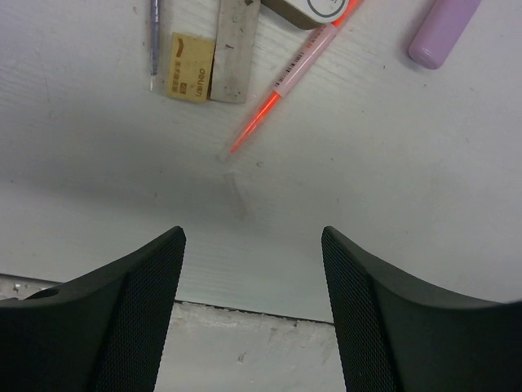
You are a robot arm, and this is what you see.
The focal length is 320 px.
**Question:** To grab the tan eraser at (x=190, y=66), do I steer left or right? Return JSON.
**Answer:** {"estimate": "left"}

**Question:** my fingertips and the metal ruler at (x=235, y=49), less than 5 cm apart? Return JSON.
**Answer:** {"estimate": false}

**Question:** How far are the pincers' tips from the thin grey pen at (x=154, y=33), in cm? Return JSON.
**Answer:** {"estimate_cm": 12.3}

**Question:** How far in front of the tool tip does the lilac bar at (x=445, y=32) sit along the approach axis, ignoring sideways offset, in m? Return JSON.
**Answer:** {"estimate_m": 0.115}

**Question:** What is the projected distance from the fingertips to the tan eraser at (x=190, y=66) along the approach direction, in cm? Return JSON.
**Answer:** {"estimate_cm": 8.2}

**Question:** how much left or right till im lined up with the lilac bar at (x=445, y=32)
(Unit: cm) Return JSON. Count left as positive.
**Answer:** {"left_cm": -11.5}

